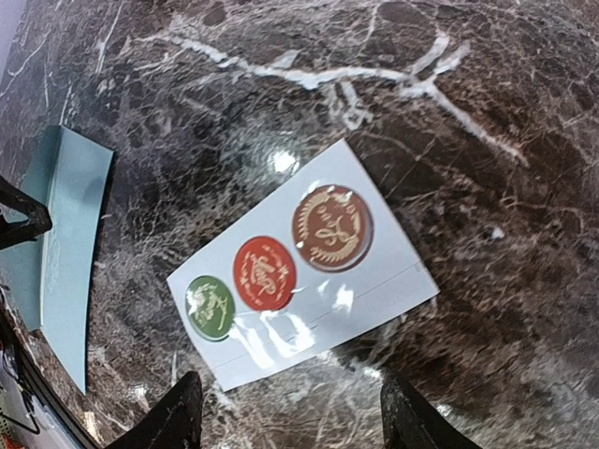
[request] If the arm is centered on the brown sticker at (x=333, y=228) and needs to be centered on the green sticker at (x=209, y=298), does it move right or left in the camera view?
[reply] left
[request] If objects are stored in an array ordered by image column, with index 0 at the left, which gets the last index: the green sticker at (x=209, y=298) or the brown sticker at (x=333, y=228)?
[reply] the brown sticker
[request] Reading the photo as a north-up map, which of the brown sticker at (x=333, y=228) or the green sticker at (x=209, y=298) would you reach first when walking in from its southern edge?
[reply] the green sticker
